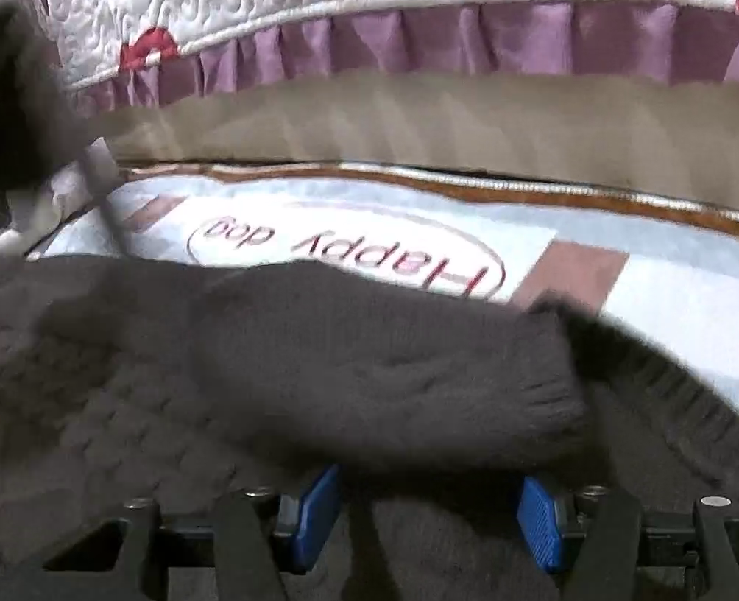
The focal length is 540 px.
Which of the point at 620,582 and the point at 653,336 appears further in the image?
the point at 653,336

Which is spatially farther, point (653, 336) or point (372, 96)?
point (372, 96)

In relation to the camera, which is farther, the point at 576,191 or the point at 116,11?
the point at 116,11

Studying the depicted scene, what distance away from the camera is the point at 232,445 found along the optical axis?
18.1 cm

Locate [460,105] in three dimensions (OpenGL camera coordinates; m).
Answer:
(0.057, 0.129, -0.344)

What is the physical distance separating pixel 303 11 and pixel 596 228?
257mm

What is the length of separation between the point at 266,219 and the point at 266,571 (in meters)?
0.366

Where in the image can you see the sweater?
(136,394)

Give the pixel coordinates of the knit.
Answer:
[56, 337]

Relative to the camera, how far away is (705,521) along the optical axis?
0.242 ft

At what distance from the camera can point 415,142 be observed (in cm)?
38.8

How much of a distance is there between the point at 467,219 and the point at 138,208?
383 mm

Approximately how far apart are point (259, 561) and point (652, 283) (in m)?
0.230

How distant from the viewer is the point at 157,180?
1.984ft

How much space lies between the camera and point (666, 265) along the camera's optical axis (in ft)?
0.805

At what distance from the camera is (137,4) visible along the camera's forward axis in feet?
1.570

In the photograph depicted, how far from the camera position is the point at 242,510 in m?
0.089

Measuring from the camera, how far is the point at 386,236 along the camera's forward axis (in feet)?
1.117

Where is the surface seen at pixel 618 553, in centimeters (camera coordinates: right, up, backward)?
(3.6, -3.6, -6.8)
